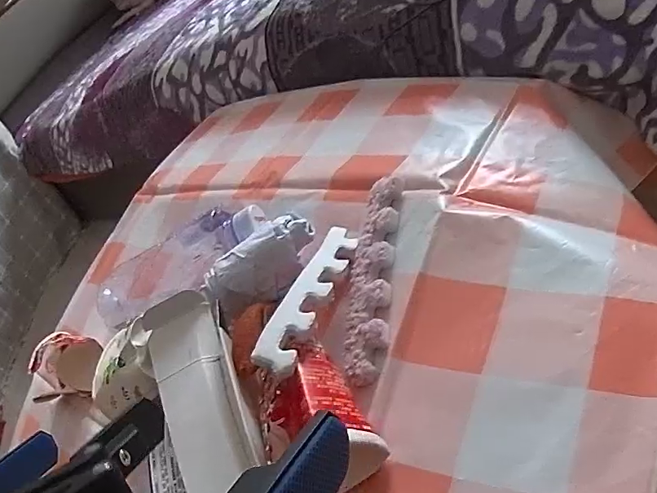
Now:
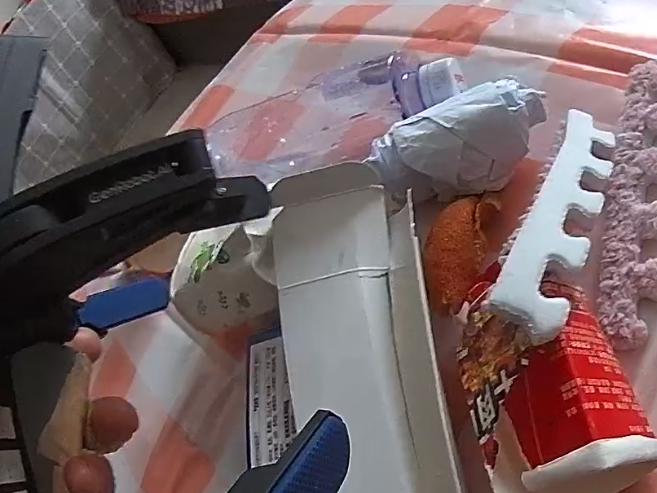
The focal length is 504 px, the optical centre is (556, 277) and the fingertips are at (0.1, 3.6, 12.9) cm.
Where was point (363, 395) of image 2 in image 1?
[214, 440]
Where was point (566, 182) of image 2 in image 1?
[310, 279]
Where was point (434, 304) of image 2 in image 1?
[237, 370]
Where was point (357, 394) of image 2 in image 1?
[211, 440]
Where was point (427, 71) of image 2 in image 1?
[237, 217]
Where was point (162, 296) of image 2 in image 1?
[88, 404]
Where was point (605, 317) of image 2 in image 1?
[346, 364]
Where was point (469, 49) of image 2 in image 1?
[274, 193]
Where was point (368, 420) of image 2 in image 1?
[215, 453]
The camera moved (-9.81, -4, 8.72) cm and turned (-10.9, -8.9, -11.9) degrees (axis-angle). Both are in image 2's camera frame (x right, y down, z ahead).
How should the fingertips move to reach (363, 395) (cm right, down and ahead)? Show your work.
In image 1: (214, 440)
Lens distortion: too large to triangulate
Estimated depth ≈ 18.3 cm
Right of the camera ≈ -7.5 cm
Down from the camera ≈ 4.6 cm
From the fingertips = (right, down, depth) - fingertips = (-7.5, 4.6, 18.3) - (0.1, 3.6, 12.9) = (-7.6, 1.0, 5.4) cm
If I closed now, would that point be between the fingertips? no
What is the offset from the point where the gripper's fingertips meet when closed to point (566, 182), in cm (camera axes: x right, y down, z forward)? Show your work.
In image 1: (310, 279)
Lens distortion: too large to triangulate
Estimated depth ≈ 19.7 cm
Right of the camera = (x - centre x) × depth / focal length = (566 - 556) × 19.7 / 504 = 0.4 cm
Down from the camera = (y - centre y) × depth / focal length = (182 - 277) × 19.7 / 504 = -3.7 cm
From the fingertips = (right, down, depth) - fingertips = (0.4, -3.7, 19.7) - (0.1, 3.6, 12.9) = (0.3, -7.3, 6.8) cm
If I closed now, would that point be between the fingertips? no
